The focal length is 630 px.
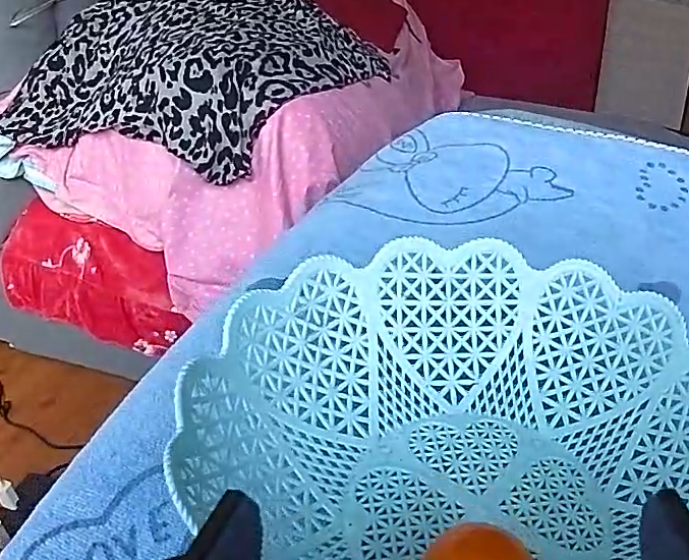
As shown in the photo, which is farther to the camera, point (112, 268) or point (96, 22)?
point (96, 22)

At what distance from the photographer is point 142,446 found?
0.24 metres

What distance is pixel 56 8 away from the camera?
1.49 metres

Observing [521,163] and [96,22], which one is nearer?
[521,163]

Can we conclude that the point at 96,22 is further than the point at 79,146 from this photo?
Yes

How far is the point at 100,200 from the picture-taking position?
4.205 feet

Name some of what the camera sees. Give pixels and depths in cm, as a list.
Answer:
- pale turquoise lattice basket [453, 325]: 27.8 cm

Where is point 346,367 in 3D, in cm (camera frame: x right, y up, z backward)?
(0.1, -3.6, -26.1)

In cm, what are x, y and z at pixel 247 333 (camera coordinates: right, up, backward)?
(-3.7, -1.9, -23.3)

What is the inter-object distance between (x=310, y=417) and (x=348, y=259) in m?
0.15

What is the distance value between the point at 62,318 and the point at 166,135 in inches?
21.77

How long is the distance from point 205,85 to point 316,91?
217 millimetres

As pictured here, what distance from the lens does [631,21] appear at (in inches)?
124.23

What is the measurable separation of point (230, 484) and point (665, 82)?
12.538 feet

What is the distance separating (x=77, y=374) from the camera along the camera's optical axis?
1.46 meters

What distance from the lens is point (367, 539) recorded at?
0.21 metres

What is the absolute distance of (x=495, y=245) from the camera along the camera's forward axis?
276 millimetres

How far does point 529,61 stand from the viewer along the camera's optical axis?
3209 mm
